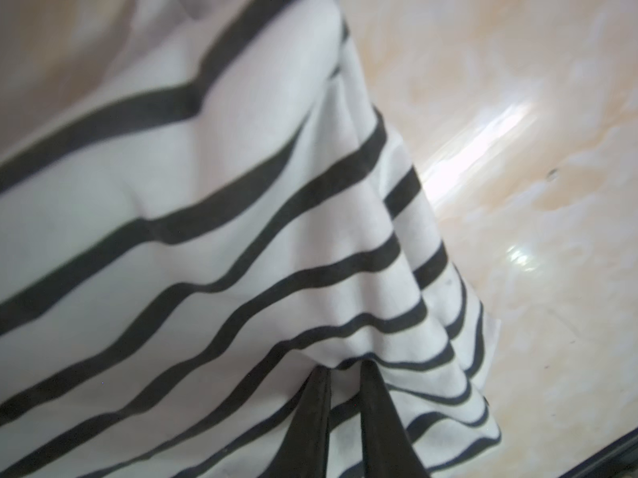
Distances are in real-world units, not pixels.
Measure how far the spot at pixel [465, 202] and the spot at pixel [65, 265] are from each other.
11.1 cm
What's the camera's distance to the spot at pixel [30, 176]?
6.1 cm
How far off is the spot at pixel [408, 279] from whoever took this picture?
7.6 cm
What's the camera's distance to the spot at pixel [396, 348]?
8.2 cm
Estimate how far from the lens the spot at pixel [46, 277] is.
6.8 cm
